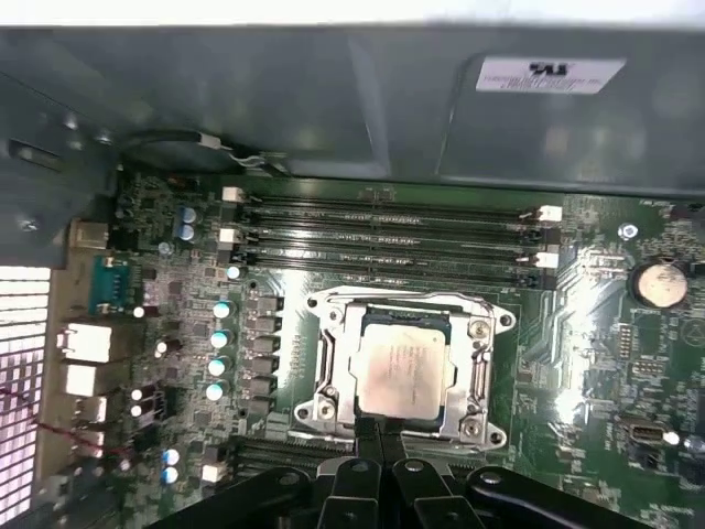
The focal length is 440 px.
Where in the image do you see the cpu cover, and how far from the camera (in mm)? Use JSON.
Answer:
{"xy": [329, 370], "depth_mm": 214}

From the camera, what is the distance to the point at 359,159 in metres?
0.194

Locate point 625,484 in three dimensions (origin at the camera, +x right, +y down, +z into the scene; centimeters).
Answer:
(12.7, 9.9, 20.0)

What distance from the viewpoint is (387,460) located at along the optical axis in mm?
123

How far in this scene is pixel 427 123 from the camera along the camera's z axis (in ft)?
0.466

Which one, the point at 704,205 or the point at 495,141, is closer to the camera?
the point at 495,141

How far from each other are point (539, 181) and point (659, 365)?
0.333 ft

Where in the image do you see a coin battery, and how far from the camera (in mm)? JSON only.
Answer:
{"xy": [657, 284], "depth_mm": 195}

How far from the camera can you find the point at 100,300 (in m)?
0.226

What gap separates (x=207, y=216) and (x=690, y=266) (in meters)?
0.235

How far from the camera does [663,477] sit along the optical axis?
0.650 feet

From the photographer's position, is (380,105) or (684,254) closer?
(380,105)

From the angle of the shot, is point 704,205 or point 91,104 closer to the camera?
point 91,104

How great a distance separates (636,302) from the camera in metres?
0.201

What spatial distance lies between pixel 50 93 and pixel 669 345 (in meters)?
0.270

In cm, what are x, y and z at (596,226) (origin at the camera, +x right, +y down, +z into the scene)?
(11.6, -2.0, 20.4)

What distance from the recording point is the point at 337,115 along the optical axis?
144mm

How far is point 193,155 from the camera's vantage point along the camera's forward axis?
202 millimetres

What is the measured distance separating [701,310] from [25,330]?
0.303 m
